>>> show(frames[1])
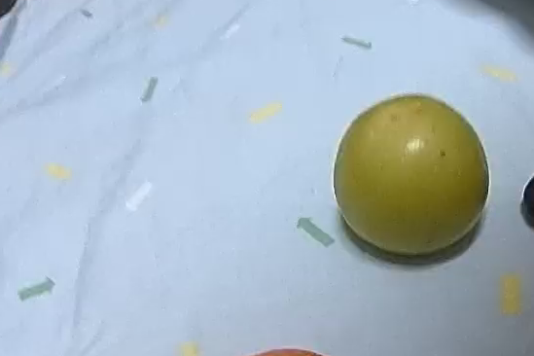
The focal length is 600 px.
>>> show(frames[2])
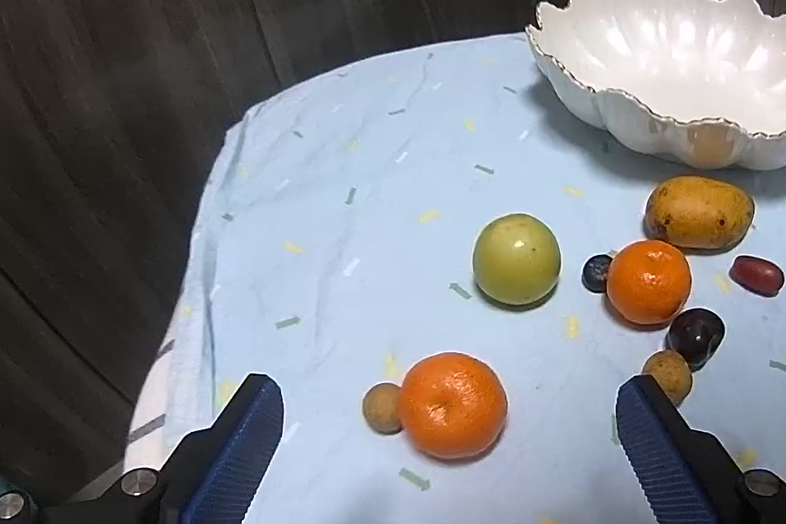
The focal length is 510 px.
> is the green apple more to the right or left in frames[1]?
right
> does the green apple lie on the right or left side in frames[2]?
right
